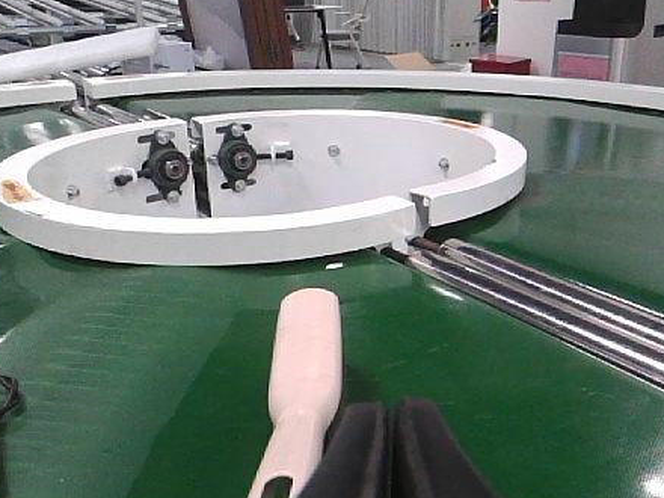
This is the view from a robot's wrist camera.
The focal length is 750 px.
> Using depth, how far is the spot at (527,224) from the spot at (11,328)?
Around 49.5 centimetres
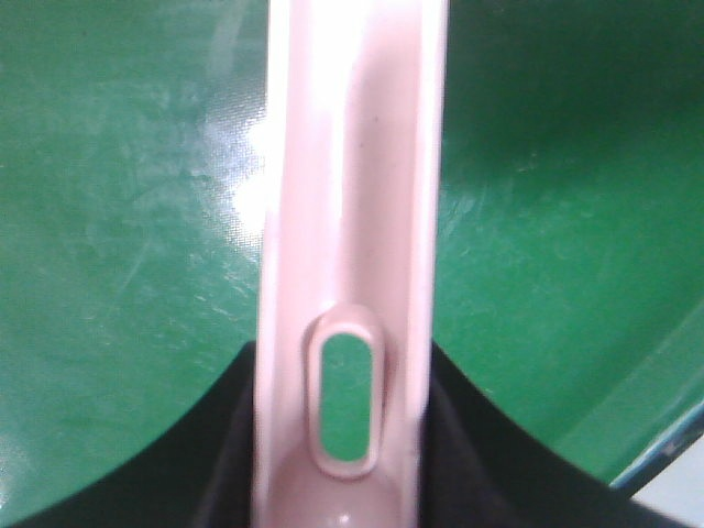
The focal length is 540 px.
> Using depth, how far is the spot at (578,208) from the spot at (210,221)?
Around 13.6 centimetres
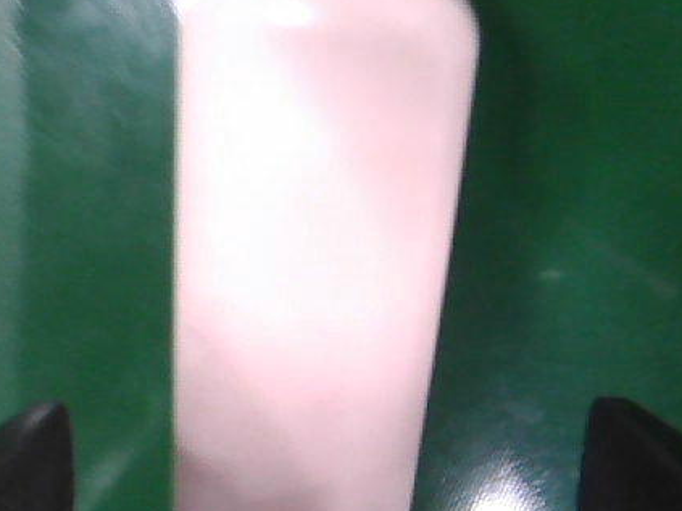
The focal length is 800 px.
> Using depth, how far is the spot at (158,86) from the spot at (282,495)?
Around 8.4 centimetres
